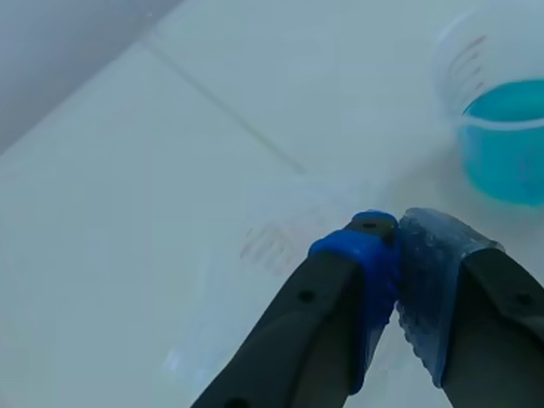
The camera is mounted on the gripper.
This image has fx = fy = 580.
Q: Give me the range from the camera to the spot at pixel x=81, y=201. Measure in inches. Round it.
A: 19
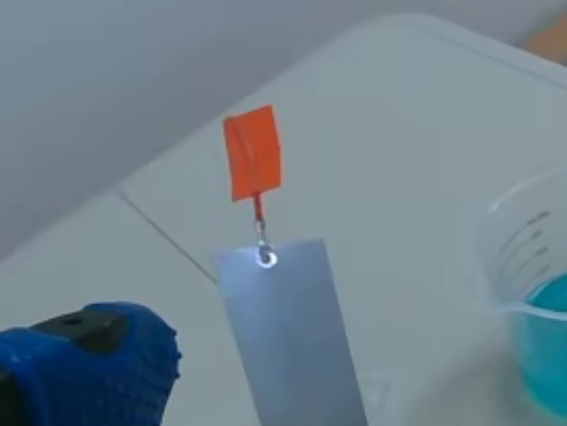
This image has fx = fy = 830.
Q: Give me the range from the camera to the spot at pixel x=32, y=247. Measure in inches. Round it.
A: 24
